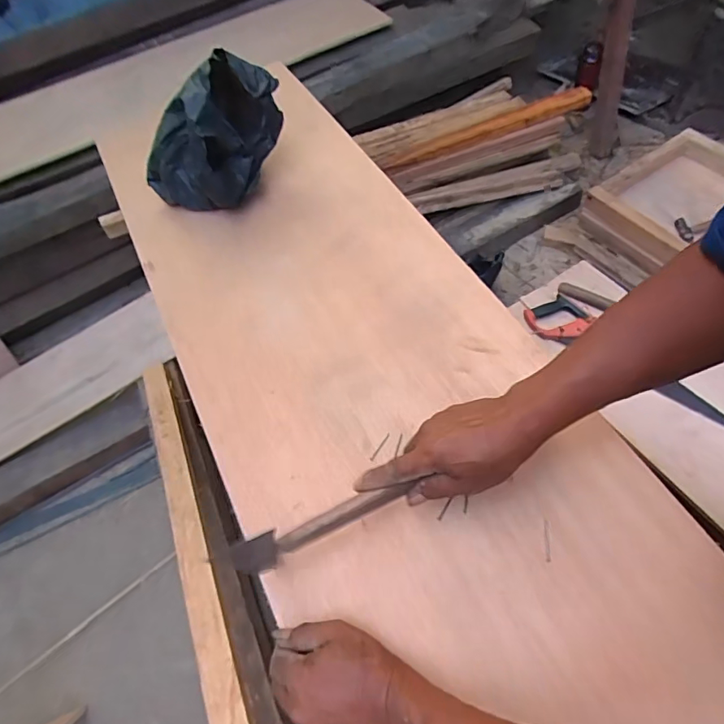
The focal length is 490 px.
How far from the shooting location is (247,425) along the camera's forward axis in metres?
0.601

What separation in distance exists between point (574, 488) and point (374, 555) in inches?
8.73

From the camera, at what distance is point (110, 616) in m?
1.222

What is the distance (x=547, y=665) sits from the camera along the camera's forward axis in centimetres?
43.8

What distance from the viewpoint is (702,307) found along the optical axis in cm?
36.6

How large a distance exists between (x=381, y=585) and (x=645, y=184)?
1.436 m

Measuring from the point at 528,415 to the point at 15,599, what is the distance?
55.90 inches

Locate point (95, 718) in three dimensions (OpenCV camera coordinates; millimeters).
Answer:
(-594, 795, 1098)

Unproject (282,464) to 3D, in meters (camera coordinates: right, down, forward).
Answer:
(-0.092, 0.118, 0.568)

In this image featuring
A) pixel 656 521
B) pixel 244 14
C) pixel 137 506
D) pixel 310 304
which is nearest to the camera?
pixel 656 521

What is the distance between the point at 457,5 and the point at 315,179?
1295mm

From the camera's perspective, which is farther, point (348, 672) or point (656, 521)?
point (656, 521)

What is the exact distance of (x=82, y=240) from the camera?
4.884 feet

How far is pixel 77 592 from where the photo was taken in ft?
3.998

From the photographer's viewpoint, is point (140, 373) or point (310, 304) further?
point (140, 373)

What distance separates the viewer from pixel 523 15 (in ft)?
5.354

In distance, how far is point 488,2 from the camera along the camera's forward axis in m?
1.587

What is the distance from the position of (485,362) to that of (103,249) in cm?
140.8

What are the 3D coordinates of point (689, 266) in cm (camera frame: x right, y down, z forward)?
(25.1, -7.4, 37.6)

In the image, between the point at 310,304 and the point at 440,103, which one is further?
the point at 440,103

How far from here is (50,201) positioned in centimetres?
140.9

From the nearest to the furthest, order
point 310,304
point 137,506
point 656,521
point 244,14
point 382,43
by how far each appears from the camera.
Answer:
point 656,521 → point 310,304 → point 137,506 → point 382,43 → point 244,14

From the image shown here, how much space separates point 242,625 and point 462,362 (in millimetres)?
852
